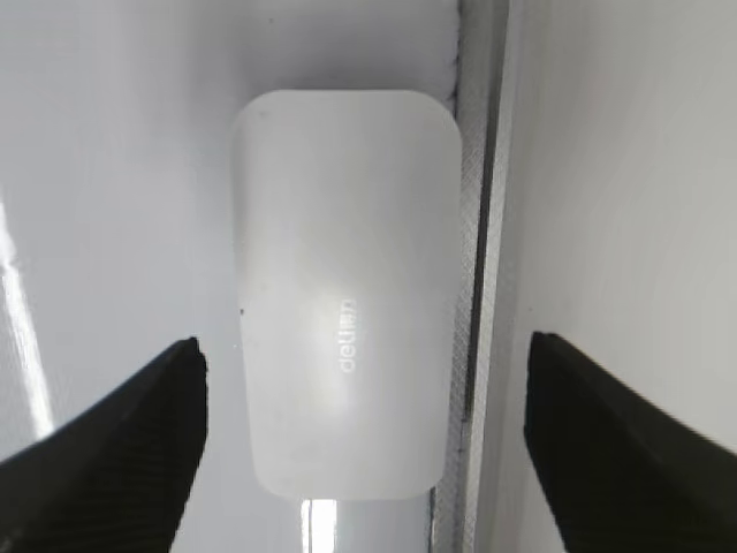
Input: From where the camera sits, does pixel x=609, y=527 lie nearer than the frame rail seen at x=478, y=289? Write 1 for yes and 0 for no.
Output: 1
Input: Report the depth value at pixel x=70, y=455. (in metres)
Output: 0.076 metres
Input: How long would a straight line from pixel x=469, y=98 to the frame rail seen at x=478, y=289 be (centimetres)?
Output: 6.5 centimetres
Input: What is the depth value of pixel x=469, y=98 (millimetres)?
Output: 172 millimetres
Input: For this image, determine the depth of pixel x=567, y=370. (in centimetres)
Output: 10.0 centimetres
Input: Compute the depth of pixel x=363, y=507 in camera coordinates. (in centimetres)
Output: 22.6 centimetres
